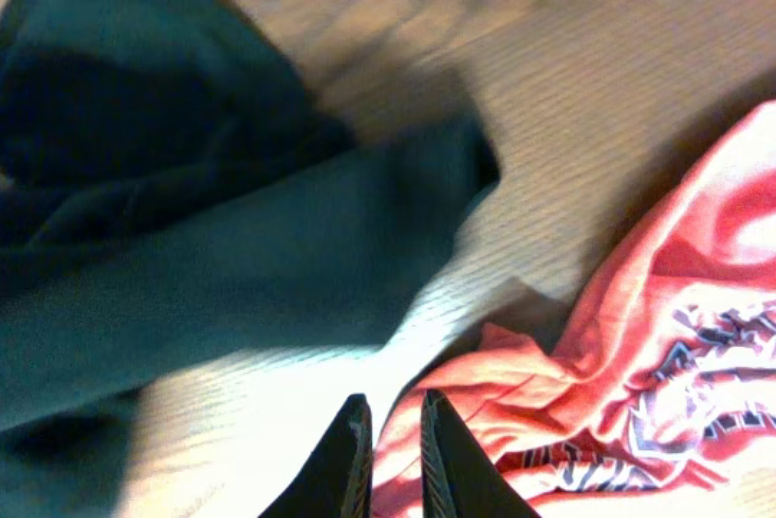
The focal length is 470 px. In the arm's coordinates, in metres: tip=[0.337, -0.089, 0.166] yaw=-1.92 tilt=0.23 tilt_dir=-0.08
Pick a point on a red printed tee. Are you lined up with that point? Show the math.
Red printed tee: at (694, 376)
Spot straight below the gripper: (412, 258)
Error right in the image ≈ 0.158 m
Error up in the image ≈ -0.064 m
Image right, in the arm's axes = (cos(yaw), sin(yaw)) = (cos(-1.92), sin(-1.92)) = (-0.342, -0.940)
Image up, in the arm's axes = (-sin(yaw), cos(yaw)) = (0.940, -0.342)
Move = error right · image right + error up · image up = 0.158 · (-0.342, -0.940) + (-0.064) · (0.940, -0.342) = (-0.114, -0.127) m
Target = tip + move = (0.337, -0.089) + (-0.114, -0.127) = (0.223, -0.216) m
Distance to move = √((-0.114)² + (-0.127)²) = 0.171 m
Lined up (within 0.02 m)? 0.171 ≥ 0.02, so no
